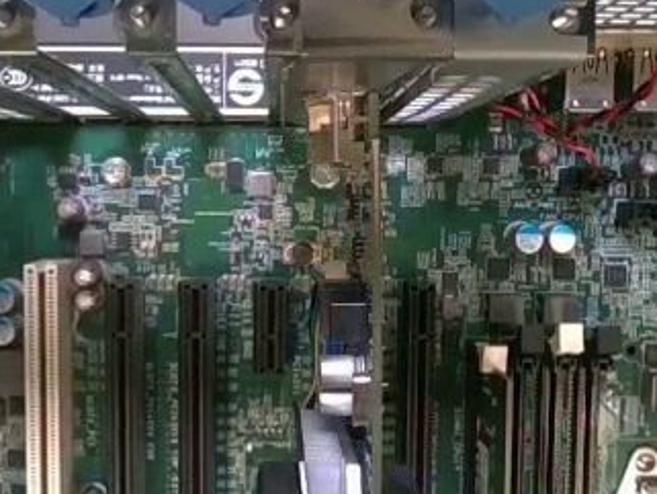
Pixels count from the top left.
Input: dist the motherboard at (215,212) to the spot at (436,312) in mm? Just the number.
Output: 68
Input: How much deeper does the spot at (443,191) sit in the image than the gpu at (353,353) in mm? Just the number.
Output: 82
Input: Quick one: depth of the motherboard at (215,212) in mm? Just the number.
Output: 225
